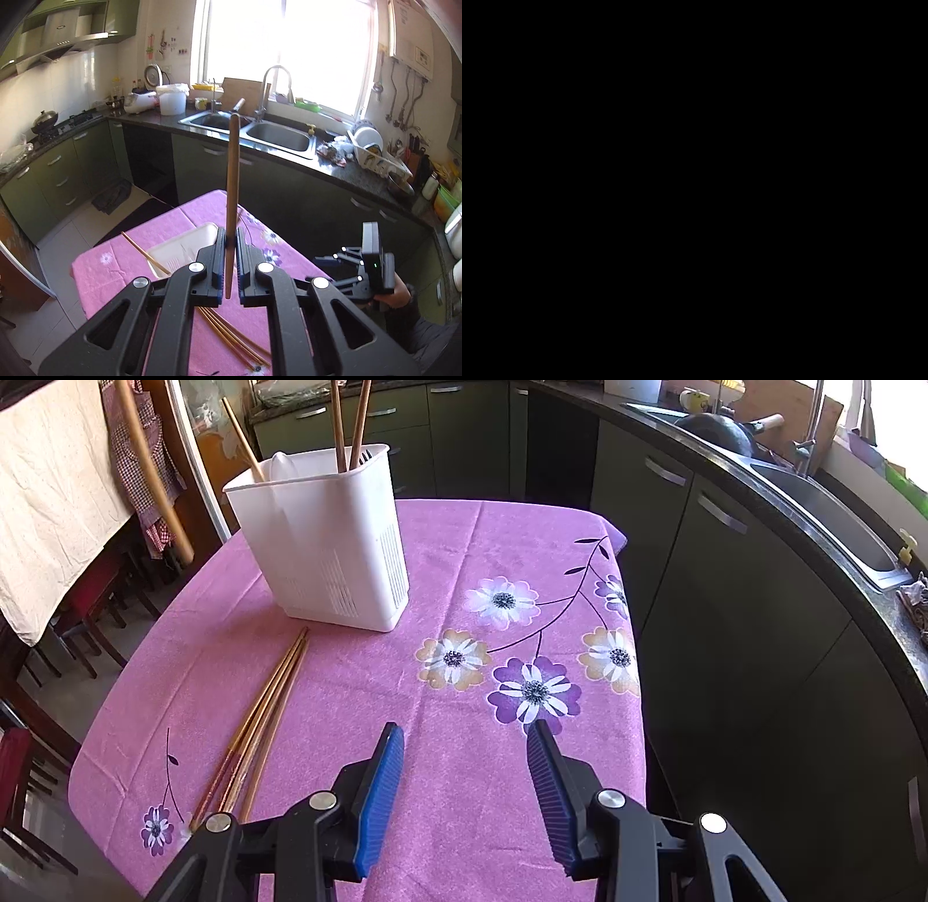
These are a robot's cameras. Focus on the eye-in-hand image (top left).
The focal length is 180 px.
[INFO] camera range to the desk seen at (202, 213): 0.57 m
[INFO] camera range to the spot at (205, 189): 1.13 m
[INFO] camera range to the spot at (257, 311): 0.33 m
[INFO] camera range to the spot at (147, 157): 1.26 m
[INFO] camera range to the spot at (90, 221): 1.28 m
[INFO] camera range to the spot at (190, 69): 1.28 m
